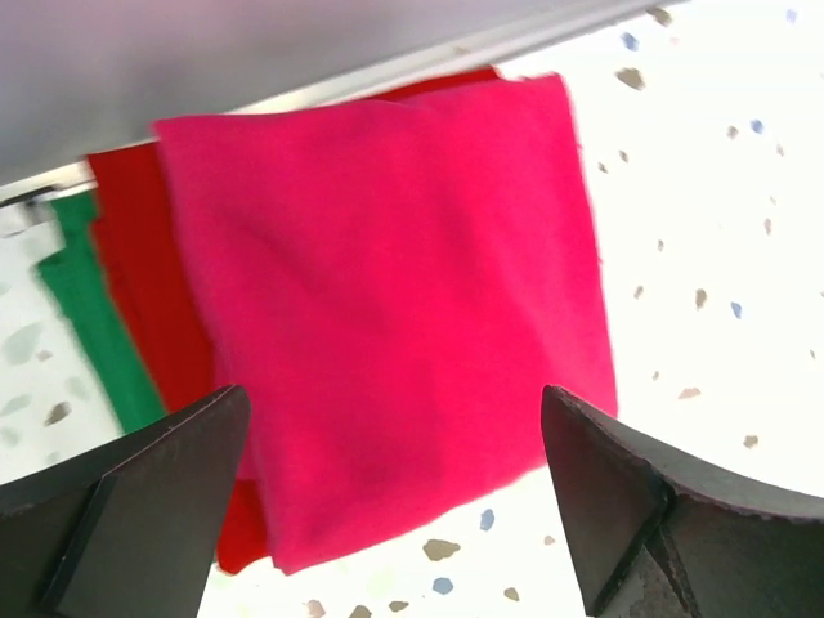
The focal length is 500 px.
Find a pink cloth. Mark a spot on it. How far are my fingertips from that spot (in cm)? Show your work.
Where the fingertips would meet: pixel (392, 396), depth ≈ 14.8 cm
Pink cloth: pixel (390, 258), depth ≈ 24.3 cm
Ahead = object depth − fingertip depth = 24.3 − 14.8 = 9.5 cm
Right of the fingertips ≈ -0.6 cm
Down from the fingertips ≈ -5.1 cm
Total distance = √(ahead² + right² + down²) = √(9.5² + (-0.6)² + (-5.1)²) = 10.8 cm
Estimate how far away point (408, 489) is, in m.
0.244
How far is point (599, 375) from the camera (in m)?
0.291
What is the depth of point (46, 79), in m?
0.238
